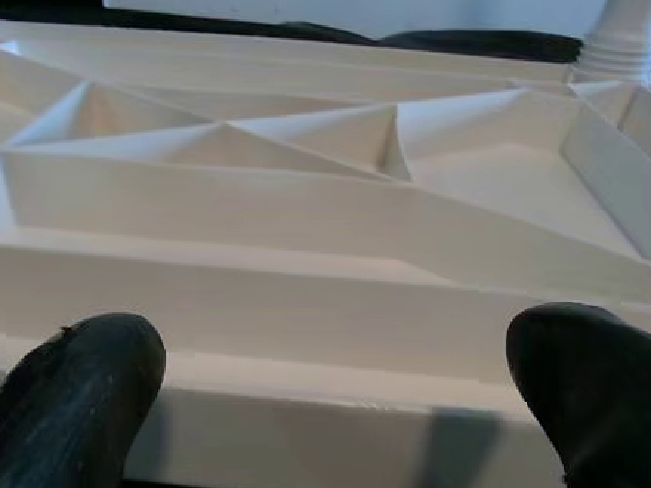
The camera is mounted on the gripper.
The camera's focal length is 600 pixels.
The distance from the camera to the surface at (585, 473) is 8.0 cm.
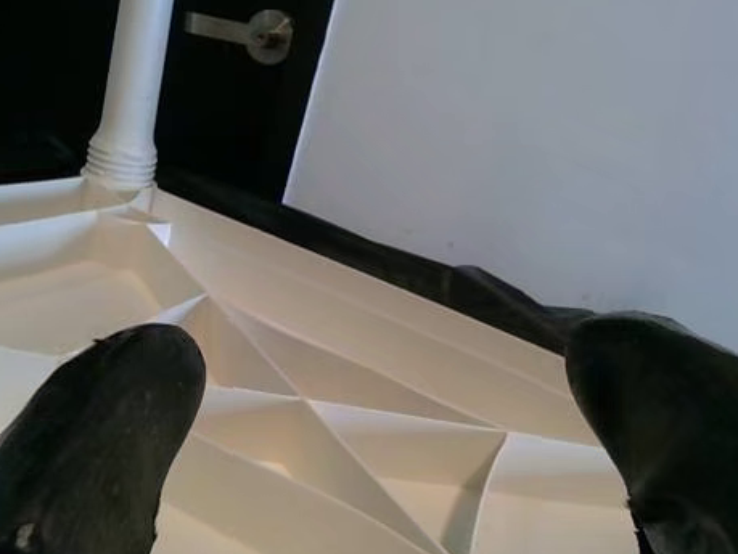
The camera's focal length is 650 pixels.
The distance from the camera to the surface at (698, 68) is 59.6 cm.
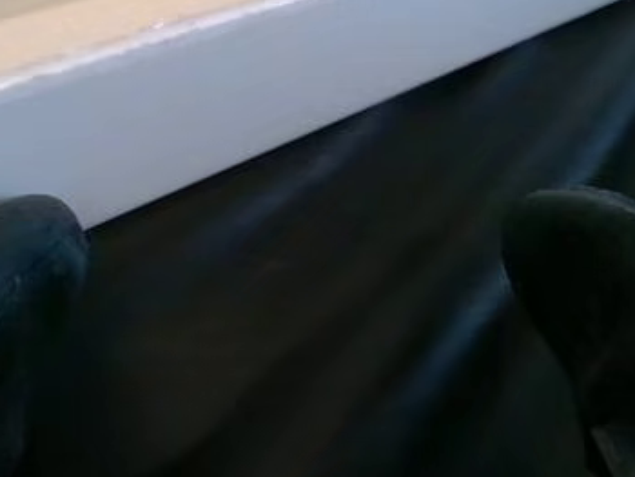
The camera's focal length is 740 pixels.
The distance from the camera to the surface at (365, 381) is 12.4 cm.
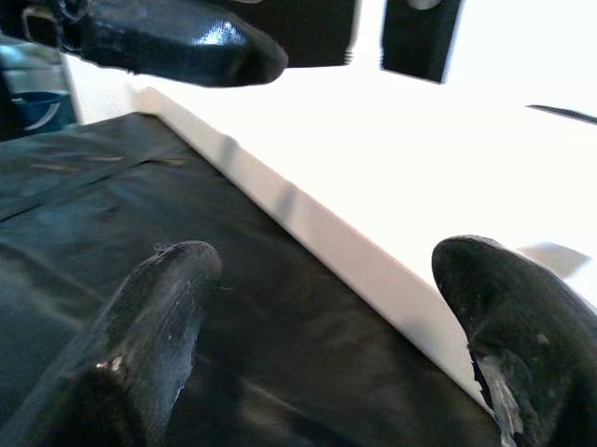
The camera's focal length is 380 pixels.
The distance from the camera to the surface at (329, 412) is 13.4 cm.
